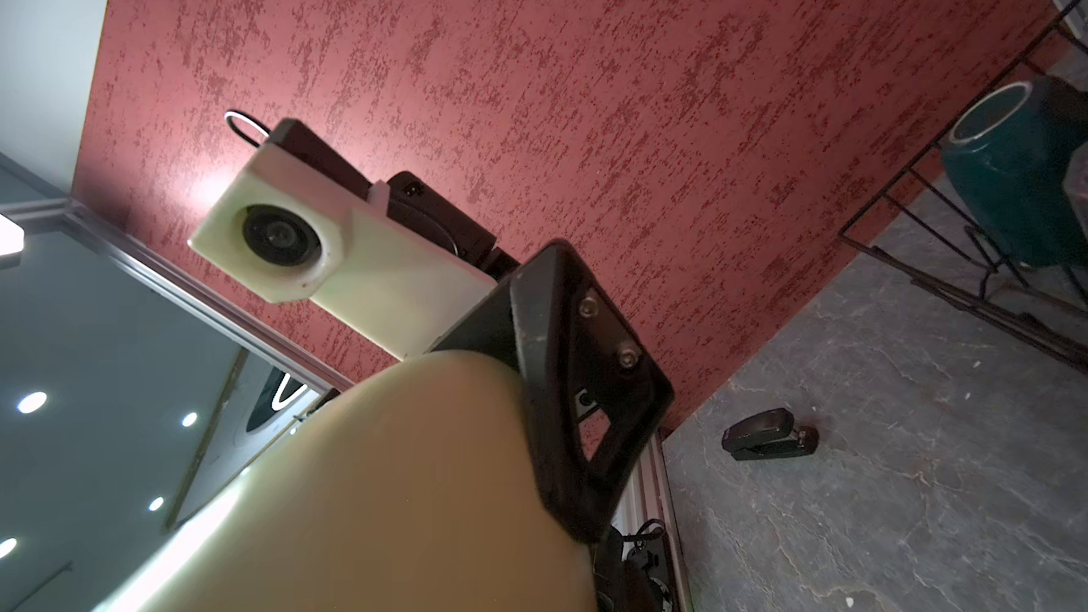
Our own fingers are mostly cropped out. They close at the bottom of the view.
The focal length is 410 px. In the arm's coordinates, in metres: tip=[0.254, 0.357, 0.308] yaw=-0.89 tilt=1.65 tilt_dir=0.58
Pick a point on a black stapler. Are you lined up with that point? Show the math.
Black stapler: pixel (766, 436)
Spot straight below the gripper: (583, 586)
Error right in the picture ≈ 0.009 m
Error up in the picture ≈ 0.319 m
Picture right, in the arm's axes = (cos(yaw), sin(yaw)) = (cos(-0.89), sin(-0.89)) = (0.629, -0.777)
Picture up, in the arm's axes = (-sin(yaw), cos(yaw)) = (0.777, 0.629)
Move = error right * picture right + error up * picture up = 0.009 * (0.629, -0.777) + 0.319 * (0.777, 0.629) = (0.254, 0.194) m
New position = tip + move = (0.254, 0.357) + (0.254, 0.194) = (0.508, 0.551) m
Distance to move = sqrt(0.254^2 + 0.194^2) = 0.320 m
Lined up (within 0.02 m)? 0.320 >= 0.02, so no
